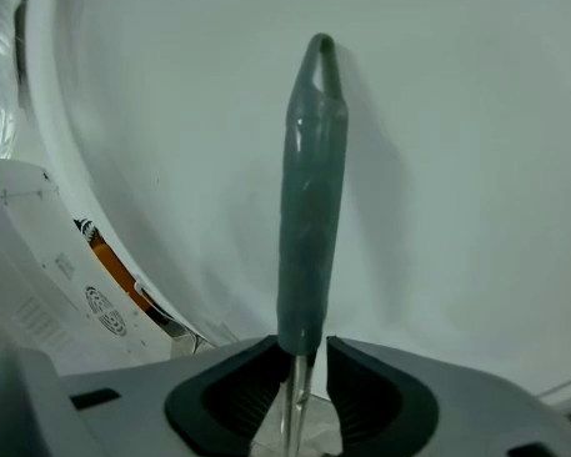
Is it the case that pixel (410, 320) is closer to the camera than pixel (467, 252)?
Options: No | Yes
No
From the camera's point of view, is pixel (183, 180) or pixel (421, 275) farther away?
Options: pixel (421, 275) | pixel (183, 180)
pixel (183, 180)
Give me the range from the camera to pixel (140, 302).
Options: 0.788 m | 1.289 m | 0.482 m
0.788 m
